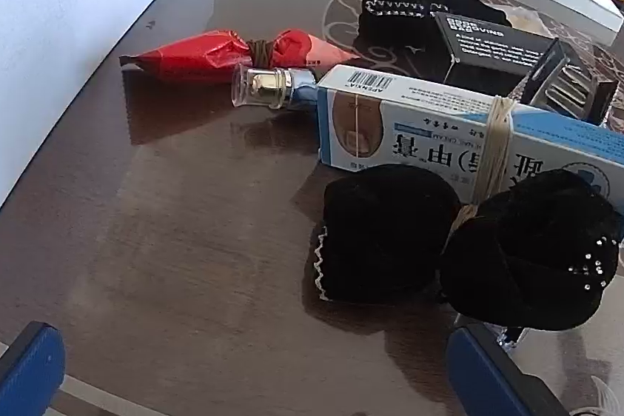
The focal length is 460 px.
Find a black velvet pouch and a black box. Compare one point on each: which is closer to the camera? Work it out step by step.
Black velvet pouch: pixel (389, 215), depth ≈ 16.0 cm
Black box: pixel (476, 55), depth ≈ 22.2 cm
Comparison: 16.0 < 22.2
Closer to the camera: black velvet pouch
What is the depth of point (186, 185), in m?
0.204
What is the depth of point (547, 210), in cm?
13.0
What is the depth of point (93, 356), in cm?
15.0
